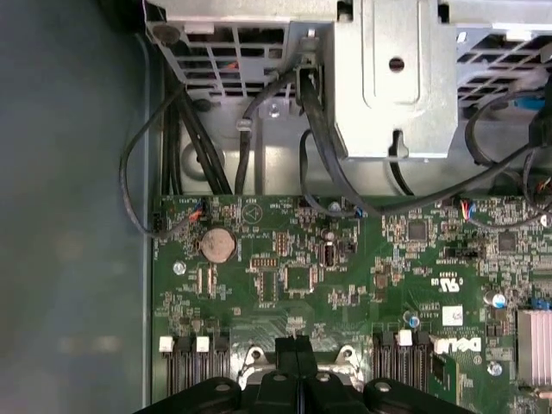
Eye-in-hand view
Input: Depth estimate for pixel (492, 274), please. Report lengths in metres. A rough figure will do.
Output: It's roughly 0.21 metres from the lens.
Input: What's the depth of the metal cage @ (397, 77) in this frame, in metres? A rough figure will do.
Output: 0.13 metres.
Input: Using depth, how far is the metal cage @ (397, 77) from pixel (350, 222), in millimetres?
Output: 100 millimetres
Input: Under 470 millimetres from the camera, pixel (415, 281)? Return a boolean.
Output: True
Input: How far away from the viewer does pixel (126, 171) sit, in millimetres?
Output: Close to 175 millimetres.
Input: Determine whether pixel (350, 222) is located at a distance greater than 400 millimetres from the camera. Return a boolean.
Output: False
